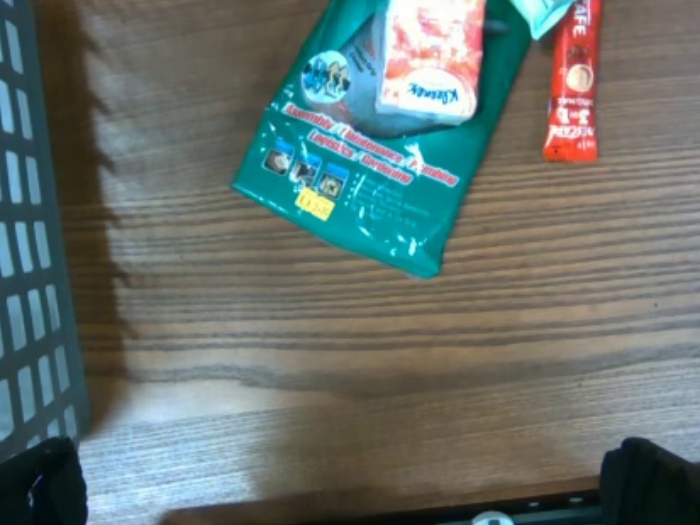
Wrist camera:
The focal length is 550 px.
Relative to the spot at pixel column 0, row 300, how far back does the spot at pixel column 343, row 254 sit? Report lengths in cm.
About 10.8 cm

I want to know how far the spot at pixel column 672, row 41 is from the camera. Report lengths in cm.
About 35.0 cm

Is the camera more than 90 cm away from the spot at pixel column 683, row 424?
No

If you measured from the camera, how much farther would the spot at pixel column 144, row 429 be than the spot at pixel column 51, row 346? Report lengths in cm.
About 7.0 cm

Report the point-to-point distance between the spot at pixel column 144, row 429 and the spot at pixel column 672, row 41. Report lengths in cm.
About 43.0 cm

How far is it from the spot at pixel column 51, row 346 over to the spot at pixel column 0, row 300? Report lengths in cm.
About 5.6 cm

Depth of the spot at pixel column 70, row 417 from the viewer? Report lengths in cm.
About 31.7 cm

